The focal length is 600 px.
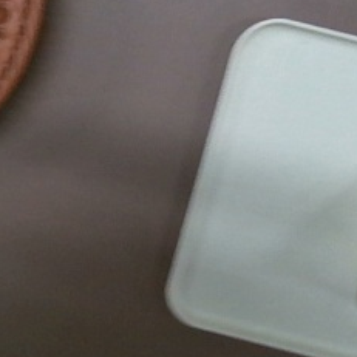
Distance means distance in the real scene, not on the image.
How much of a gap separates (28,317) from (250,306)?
20.0 cm

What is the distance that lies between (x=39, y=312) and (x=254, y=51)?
295 millimetres

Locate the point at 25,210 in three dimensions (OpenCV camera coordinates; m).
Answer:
(-0.133, 0.028, 0.509)

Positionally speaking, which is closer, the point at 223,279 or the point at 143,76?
the point at 143,76

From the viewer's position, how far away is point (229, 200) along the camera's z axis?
501mm

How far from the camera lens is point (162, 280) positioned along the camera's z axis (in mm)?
524

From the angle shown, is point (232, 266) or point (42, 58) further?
point (232, 266)

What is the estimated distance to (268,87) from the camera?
0.475 meters

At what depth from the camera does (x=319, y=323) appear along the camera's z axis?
1.736 feet

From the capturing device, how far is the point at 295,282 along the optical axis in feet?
1.704

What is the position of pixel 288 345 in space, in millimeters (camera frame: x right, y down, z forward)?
(94, 146, 535)

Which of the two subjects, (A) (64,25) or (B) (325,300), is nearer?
(A) (64,25)

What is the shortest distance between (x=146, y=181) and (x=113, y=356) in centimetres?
16.9

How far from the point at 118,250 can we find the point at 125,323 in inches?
2.75

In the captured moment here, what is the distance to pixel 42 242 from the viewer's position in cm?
51.7

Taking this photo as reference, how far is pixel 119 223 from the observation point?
0.510 m

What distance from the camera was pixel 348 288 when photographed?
1.705 feet
